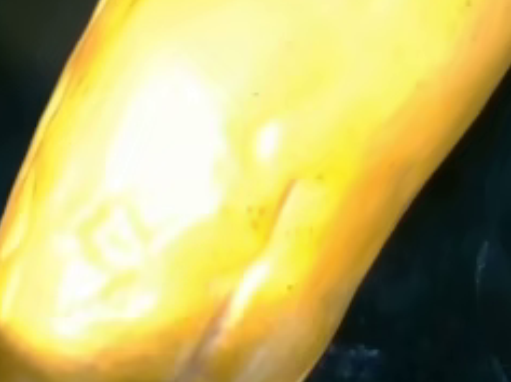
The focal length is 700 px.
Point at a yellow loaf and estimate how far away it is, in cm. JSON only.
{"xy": [307, 33], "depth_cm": 8.4}
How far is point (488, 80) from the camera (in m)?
0.09
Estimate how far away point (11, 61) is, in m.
0.13
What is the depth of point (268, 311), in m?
0.10
